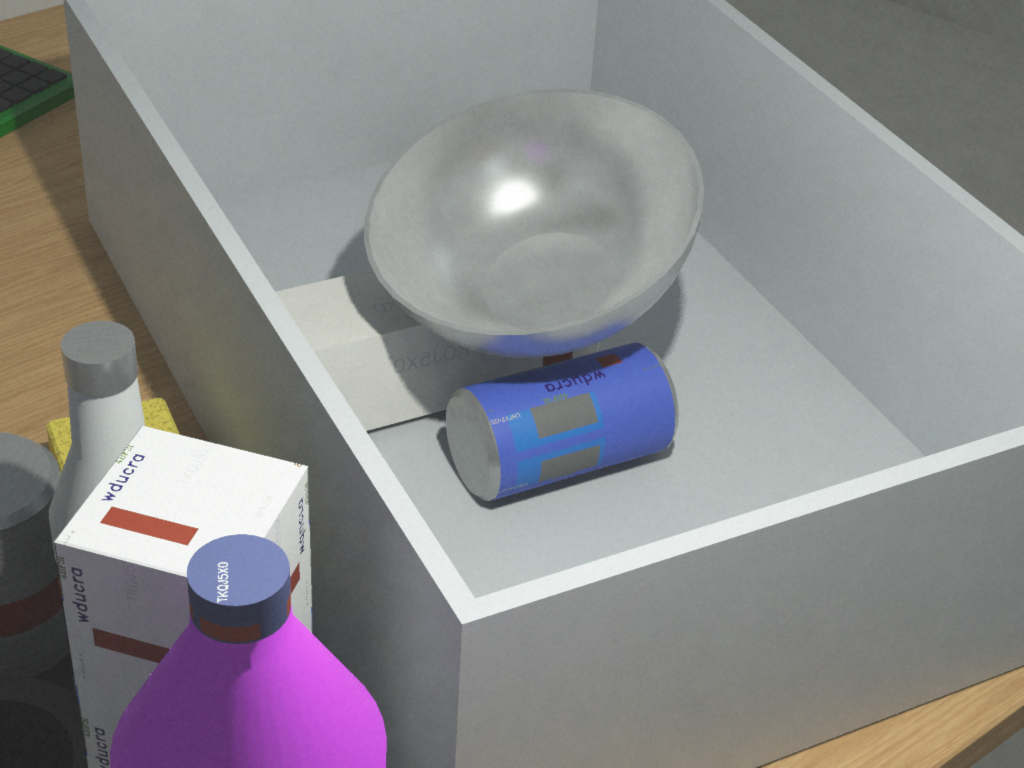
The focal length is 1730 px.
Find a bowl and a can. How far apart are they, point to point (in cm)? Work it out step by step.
Bowl: at (536, 221), depth ≈ 104.9 cm
Can: at (561, 420), depth ≈ 96.4 cm
Difference across the image ≈ 12.0 cm
Depth difference = 104.9 - 96.4 = 8.5 cm
Distance = √(difference across the image² + depth difference²) = √(12.0² + 8.5²) = 14.7 cm
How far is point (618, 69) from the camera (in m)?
1.275
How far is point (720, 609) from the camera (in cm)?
75.9
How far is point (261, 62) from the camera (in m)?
1.180
